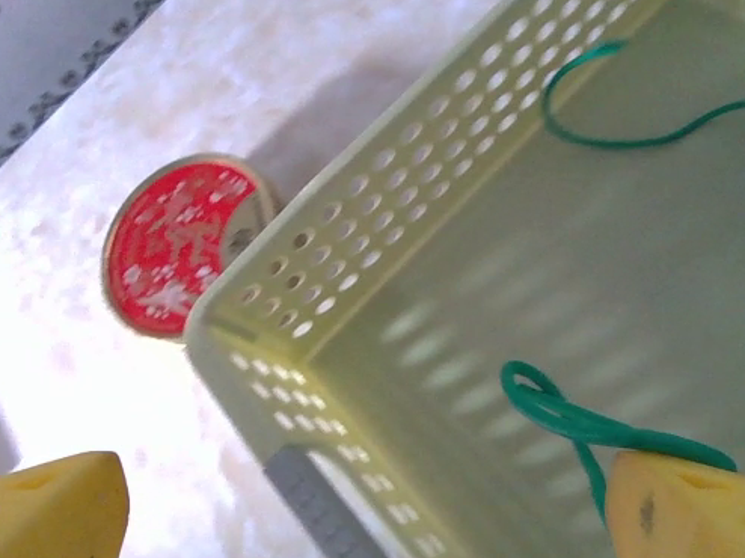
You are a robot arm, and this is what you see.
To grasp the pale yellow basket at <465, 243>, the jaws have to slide right.
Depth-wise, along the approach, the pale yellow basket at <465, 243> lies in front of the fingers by 7 in.
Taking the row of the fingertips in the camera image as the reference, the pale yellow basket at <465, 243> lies above it.
